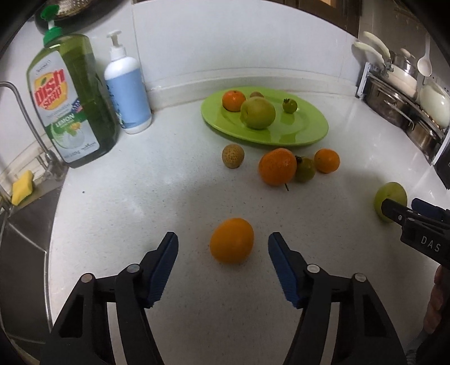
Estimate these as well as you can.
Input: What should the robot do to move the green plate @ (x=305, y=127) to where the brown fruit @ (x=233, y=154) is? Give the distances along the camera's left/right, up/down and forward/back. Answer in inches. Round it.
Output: left: 5 inches / down: 3 inches / back: 2 inches
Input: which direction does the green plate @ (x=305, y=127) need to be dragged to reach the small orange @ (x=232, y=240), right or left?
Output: left
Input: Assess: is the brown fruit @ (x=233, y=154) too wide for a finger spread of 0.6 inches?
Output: yes
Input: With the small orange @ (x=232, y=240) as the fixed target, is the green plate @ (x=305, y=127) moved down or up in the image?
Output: down
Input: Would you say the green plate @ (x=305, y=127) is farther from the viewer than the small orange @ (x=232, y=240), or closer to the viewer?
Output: farther
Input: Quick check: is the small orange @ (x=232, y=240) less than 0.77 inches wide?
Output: no
